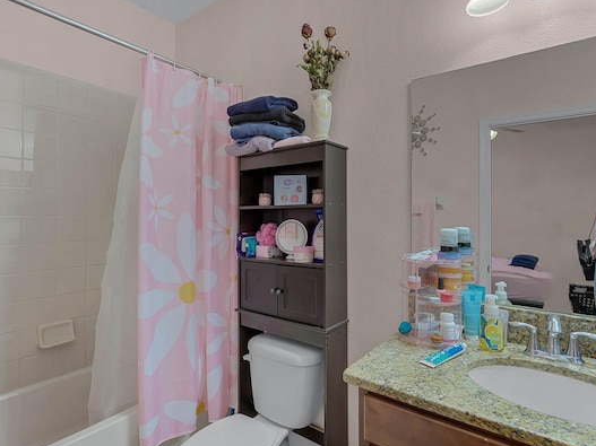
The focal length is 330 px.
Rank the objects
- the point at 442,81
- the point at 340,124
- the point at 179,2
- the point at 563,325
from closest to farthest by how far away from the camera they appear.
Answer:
the point at 563,325
the point at 442,81
the point at 340,124
the point at 179,2

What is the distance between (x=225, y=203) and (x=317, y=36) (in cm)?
95

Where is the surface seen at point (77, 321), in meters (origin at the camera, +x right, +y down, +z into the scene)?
(-1.27, 0.57, 1.98)

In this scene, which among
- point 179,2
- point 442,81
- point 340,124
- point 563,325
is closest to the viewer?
point 563,325

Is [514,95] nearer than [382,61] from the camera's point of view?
Yes

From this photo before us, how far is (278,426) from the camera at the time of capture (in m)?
1.52

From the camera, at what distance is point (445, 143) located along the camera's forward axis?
1.22 metres

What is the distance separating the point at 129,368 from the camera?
1682mm

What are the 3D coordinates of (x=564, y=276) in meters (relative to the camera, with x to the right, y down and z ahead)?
(0.86, 0.17, 1.01)

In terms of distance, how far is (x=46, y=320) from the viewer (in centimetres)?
187

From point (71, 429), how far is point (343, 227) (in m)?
1.85

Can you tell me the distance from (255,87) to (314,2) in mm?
525

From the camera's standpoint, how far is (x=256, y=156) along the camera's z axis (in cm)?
158

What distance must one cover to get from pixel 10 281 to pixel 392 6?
2.25 metres

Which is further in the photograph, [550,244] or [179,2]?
[179,2]

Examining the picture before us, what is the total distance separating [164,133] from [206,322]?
0.93 metres

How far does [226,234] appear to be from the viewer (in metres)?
1.74

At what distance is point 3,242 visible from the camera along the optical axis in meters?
1.74

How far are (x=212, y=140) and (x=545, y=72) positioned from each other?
1.42 m

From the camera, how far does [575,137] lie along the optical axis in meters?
0.98

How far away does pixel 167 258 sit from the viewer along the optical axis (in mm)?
1512

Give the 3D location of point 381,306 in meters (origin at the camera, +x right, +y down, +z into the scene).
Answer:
(0.36, 0.36, 1.39)

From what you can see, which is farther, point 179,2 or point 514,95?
point 179,2
